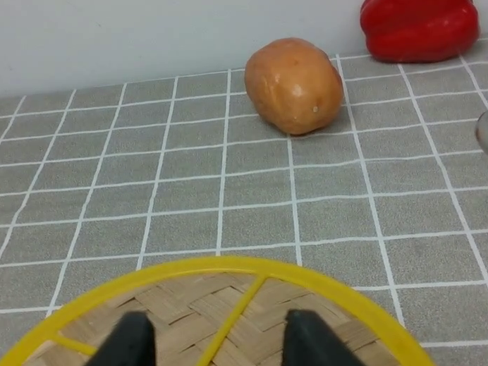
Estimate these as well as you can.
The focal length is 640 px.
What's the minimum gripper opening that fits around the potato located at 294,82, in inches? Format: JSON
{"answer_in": 2.4}
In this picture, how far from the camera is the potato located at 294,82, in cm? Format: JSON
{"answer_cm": 42.5}
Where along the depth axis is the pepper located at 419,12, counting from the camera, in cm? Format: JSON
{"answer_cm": 47.6}
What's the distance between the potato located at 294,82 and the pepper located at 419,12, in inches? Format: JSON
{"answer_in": 5.0}
